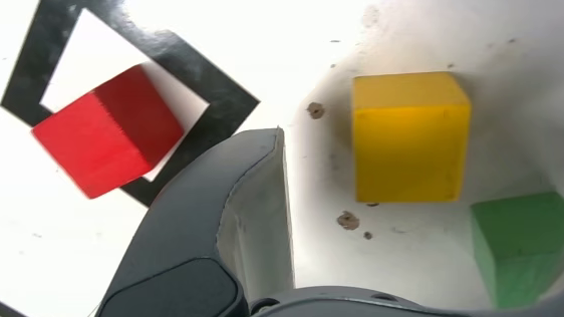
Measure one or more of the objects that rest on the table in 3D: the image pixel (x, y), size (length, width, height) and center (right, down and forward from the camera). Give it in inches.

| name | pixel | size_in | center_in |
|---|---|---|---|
| yellow cube | [410, 131] | [1.6, 1.5, 1.6] | [1.9, -0.4, 6.3] |
| red cube | [115, 132] | [1.5, 1.5, 1.6] | [-3.0, -0.6, 7.1] |

